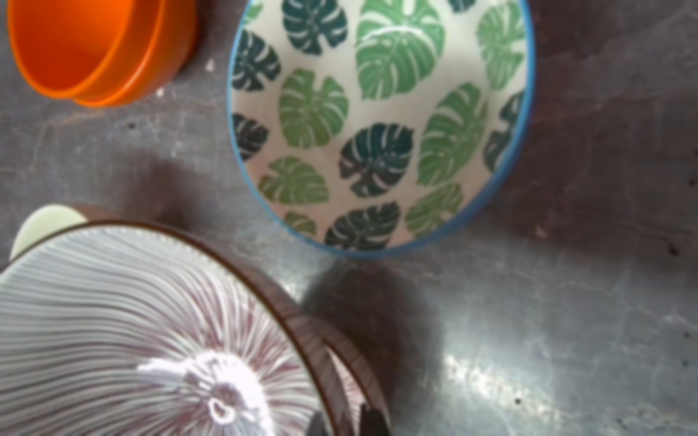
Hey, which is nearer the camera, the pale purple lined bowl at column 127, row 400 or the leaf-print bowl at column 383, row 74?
the pale purple lined bowl
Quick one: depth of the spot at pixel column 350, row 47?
192 mm
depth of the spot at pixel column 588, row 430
183 mm
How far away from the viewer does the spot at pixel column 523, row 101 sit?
123 mm
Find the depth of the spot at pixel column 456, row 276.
202 mm
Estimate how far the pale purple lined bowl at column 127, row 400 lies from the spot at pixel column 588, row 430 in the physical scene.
193 mm
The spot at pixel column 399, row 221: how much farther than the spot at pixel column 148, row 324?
29 mm
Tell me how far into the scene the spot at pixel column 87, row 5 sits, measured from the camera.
246 mm
